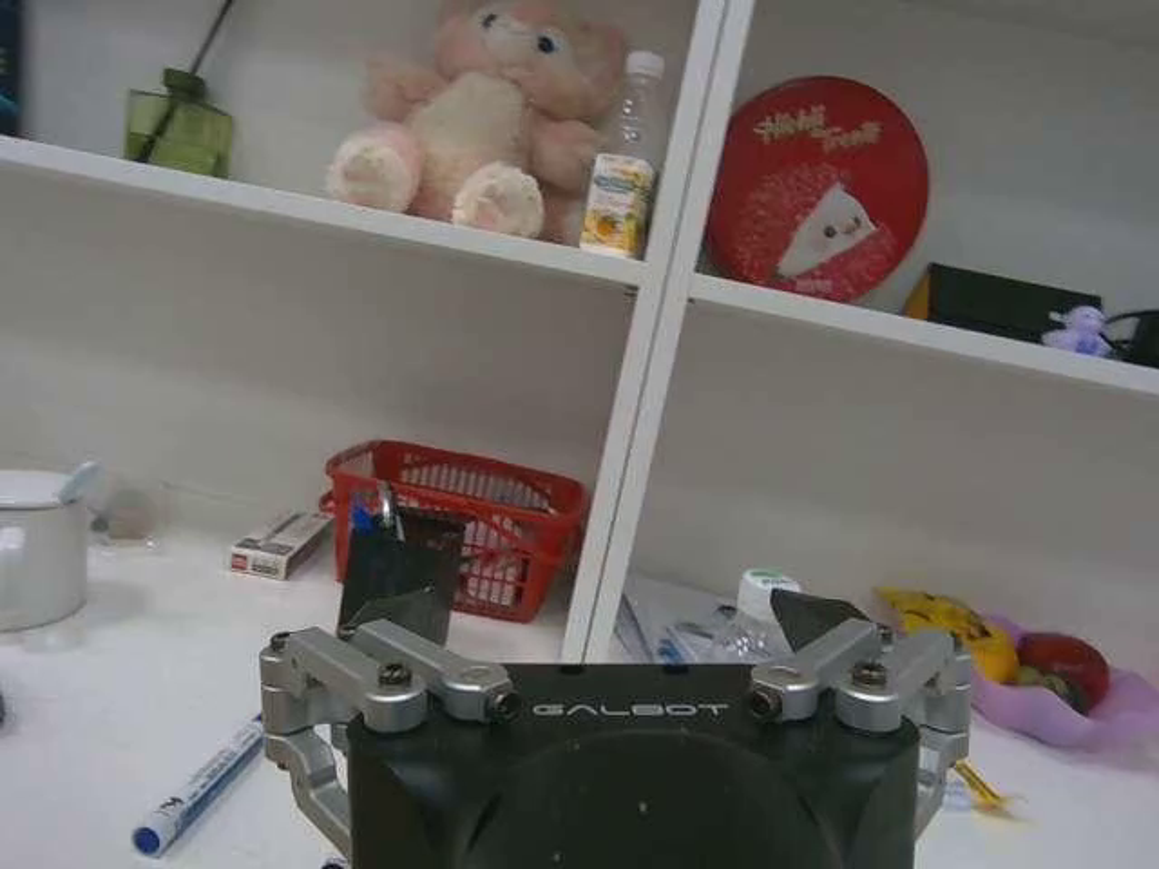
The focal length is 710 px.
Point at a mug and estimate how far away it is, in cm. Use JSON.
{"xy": [42, 529], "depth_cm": 48.2}
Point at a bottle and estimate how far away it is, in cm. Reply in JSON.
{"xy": [625, 172], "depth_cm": 53.7}
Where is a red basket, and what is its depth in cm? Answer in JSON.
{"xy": [520, 515], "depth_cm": 61.8}
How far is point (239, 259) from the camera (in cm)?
77.2
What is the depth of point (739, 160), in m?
0.651
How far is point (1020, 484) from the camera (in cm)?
76.0
